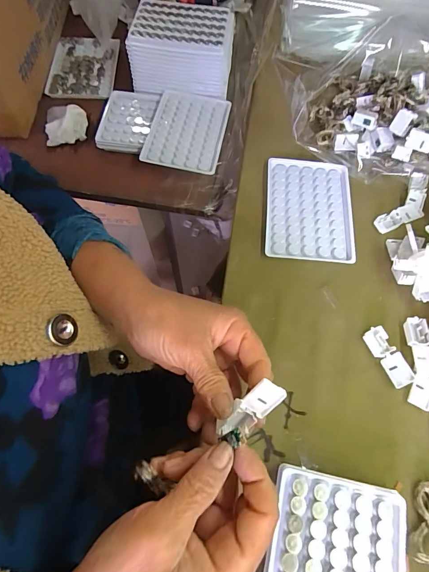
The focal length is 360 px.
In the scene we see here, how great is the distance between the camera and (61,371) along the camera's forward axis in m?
0.307

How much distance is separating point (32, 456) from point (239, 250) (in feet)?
0.790

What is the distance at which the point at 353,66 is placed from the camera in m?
0.480

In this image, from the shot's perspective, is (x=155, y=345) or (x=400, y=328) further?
(x=400, y=328)

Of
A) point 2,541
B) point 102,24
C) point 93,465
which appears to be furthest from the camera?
point 102,24

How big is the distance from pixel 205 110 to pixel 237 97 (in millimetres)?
52

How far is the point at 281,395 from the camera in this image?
239 mm

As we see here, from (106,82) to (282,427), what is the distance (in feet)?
1.668

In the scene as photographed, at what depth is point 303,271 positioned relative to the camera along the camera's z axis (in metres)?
0.360

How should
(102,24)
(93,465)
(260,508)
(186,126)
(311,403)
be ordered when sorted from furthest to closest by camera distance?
(102,24) > (186,126) > (93,465) > (311,403) > (260,508)

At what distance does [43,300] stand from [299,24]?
54.0 centimetres

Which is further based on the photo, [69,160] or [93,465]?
[69,160]

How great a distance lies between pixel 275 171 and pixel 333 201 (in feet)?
0.245

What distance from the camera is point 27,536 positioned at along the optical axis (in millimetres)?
250

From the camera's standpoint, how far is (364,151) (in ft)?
1.254

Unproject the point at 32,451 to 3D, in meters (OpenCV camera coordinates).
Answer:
(-0.128, 0.117, 0.273)

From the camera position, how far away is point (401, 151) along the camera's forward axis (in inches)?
14.85

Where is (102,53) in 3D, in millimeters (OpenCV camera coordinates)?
(-169, -353, 538)

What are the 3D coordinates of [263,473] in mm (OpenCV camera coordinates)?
(30, 110, 219)

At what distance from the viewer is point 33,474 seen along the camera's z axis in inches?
10.58

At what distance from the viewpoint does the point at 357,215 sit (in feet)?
1.268

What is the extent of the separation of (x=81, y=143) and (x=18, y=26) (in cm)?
14.5
